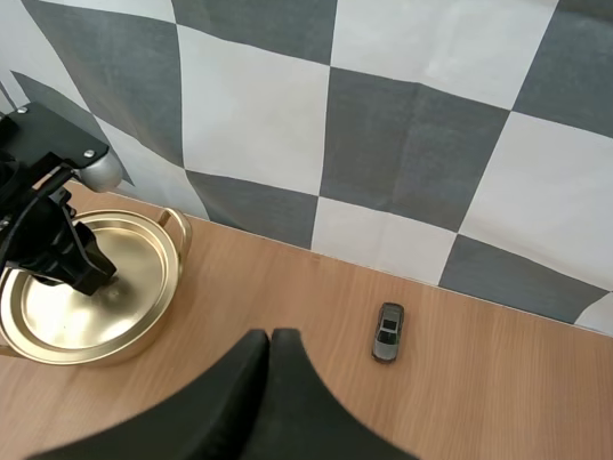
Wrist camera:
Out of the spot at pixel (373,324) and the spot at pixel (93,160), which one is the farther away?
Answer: the spot at pixel (373,324)
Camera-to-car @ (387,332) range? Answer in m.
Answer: 0.458 meters
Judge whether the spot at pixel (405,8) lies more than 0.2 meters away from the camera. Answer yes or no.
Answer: yes
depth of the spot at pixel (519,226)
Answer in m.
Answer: 0.418 meters
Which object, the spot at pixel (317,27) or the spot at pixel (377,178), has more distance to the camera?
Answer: the spot at pixel (377,178)
